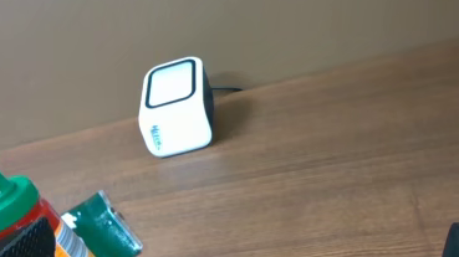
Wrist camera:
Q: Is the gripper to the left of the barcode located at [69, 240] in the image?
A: nope
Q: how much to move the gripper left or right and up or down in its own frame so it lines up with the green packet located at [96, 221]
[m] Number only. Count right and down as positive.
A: (-0.17, 0.24)
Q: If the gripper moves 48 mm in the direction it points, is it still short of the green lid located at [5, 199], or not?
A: yep
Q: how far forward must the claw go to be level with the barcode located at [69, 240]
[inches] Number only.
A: 4
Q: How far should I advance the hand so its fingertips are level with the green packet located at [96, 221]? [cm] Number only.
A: 27
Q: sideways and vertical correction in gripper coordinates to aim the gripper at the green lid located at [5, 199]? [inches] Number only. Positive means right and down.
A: (-5, 3)
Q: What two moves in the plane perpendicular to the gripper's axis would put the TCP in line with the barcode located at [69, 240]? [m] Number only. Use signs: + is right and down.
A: (-0.11, 0.11)
